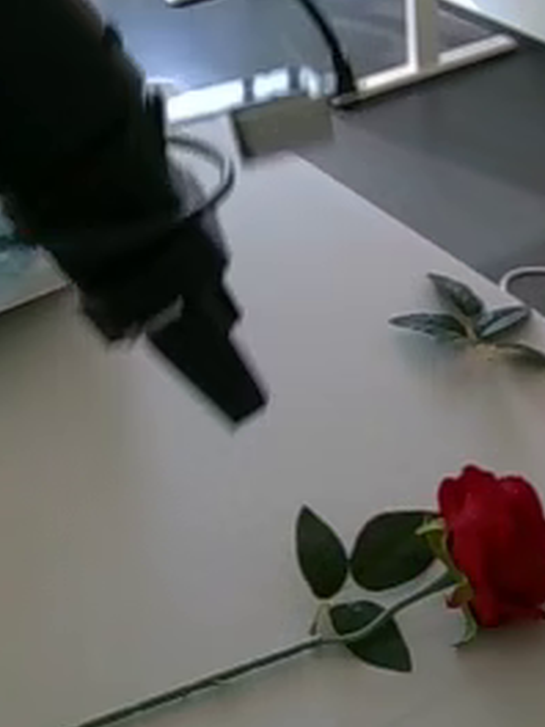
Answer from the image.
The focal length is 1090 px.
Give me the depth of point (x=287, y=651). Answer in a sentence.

In this image, the depth of point (x=287, y=651) is roughly 0.589 m.

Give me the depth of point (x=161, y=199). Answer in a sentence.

In this image, the depth of point (x=161, y=199) is roughly 0.439 m.

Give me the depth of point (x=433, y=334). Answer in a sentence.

In this image, the depth of point (x=433, y=334) is roughly 0.810 m.

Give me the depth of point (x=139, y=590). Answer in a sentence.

In this image, the depth of point (x=139, y=590) is roughly 0.640 m.

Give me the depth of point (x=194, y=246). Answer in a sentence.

In this image, the depth of point (x=194, y=246) is roughly 0.441 m.

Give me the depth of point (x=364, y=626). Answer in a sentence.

In this image, the depth of point (x=364, y=626) is roughly 0.596 m.

